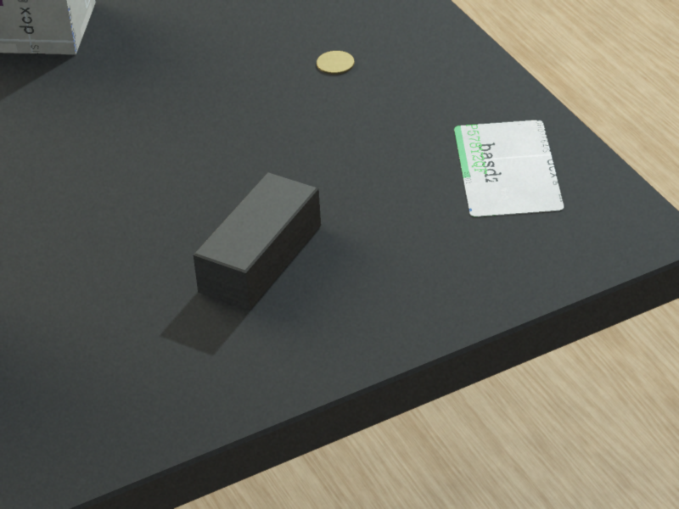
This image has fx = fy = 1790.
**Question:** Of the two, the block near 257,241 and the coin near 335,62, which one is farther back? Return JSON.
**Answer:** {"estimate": "coin"}

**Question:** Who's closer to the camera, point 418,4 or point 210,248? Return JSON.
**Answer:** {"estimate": "point 210,248"}

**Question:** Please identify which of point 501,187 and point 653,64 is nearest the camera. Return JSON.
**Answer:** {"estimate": "point 501,187"}

